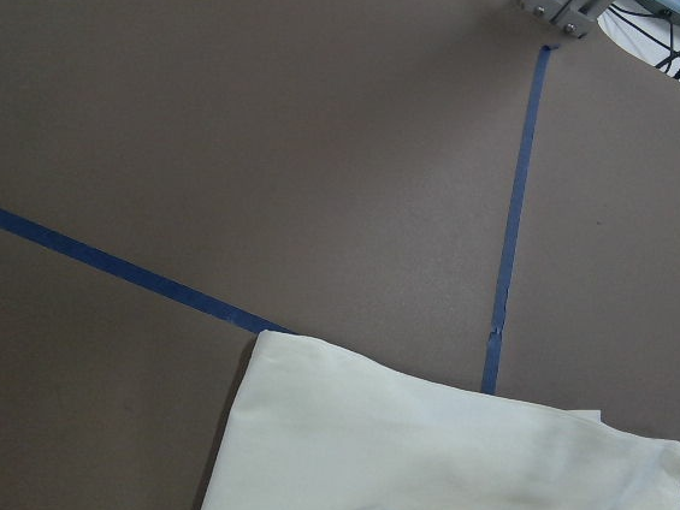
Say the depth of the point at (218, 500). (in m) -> About 0.28 metres.
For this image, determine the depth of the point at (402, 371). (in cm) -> About 34 centimetres.
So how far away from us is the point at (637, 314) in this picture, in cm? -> About 42 centimetres.
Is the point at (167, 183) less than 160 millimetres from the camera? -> No.
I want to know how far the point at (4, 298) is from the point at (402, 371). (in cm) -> About 22 centimetres.
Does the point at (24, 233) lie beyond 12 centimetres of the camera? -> Yes.
